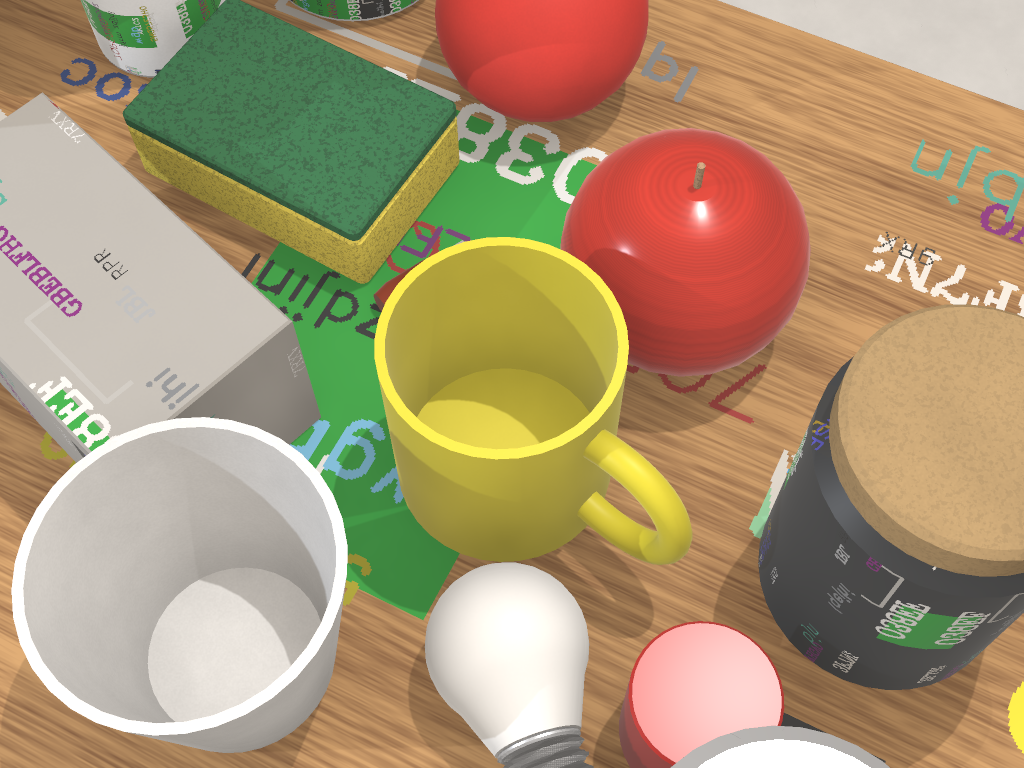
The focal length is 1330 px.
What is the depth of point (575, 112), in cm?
48.9
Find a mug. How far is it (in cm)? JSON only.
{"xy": [512, 384], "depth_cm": 45.9}
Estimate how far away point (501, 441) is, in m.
0.449
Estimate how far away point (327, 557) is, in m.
0.375
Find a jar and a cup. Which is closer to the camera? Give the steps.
Jar: at (906, 503), depth ≈ 31.9 cm
Cup: at (186, 585), depth ≈ 42.5 cm
Depths: 31.9 < 42.5
Answer: jar
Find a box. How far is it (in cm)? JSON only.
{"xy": [126, 302], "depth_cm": 40.1}
